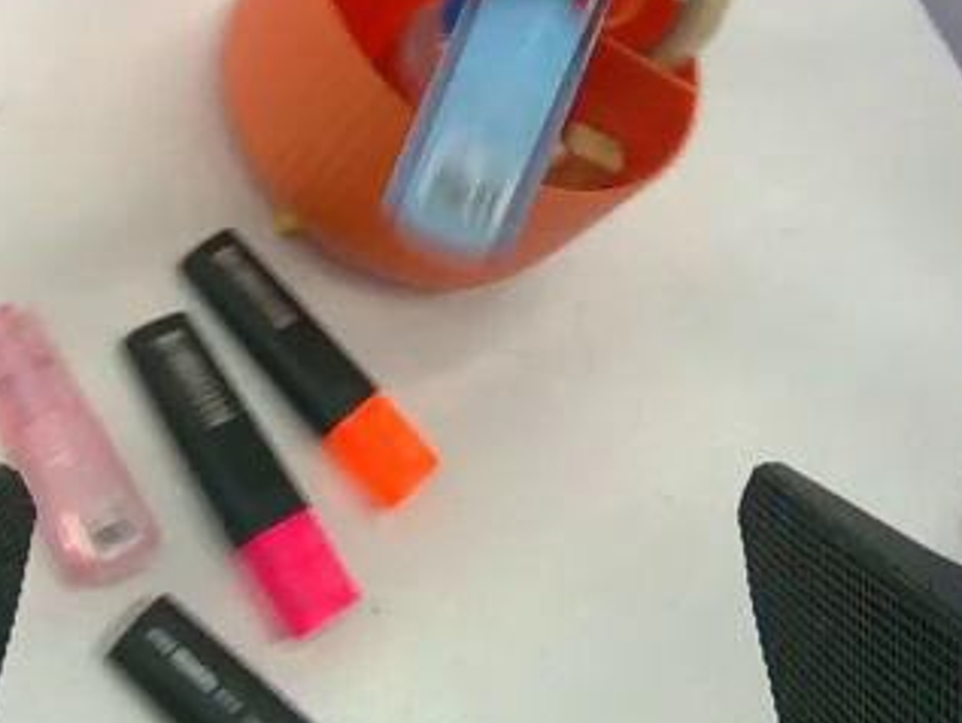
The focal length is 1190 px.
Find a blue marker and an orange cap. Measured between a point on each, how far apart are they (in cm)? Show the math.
Blue marker: pixel (511, 74), depth ≈ 20.4 cm
Orange cap: pixel (374, 442), depth ≈ 38.1 cm
Difference across the image ≈ 8.2 cm
Depth difference = 38.1 − 20.4 = 17.7 cm
Distance = √(difference across the image² + depth difference²) = √(8.2² + 17.7²) = 19.5 cm
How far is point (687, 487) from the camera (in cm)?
46.1
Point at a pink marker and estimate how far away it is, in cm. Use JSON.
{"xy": [98, 530], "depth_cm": 32.7}
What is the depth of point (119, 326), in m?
0.368
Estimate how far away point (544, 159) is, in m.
0.209
